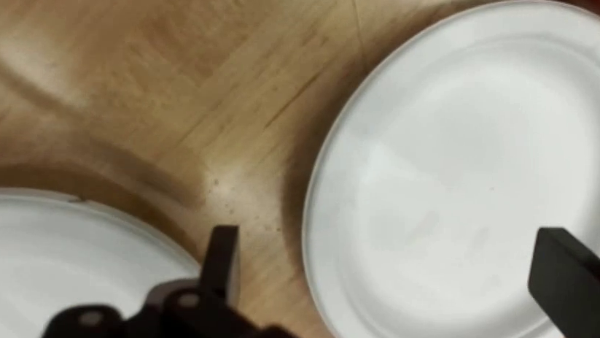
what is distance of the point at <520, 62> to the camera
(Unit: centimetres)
about 19.4 centimetres
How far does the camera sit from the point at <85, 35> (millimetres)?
about 156 millimetres
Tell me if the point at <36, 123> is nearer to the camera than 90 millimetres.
no
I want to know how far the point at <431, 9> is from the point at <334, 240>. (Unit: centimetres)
about 8.6 centimetres
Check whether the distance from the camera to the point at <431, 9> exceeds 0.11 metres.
yes
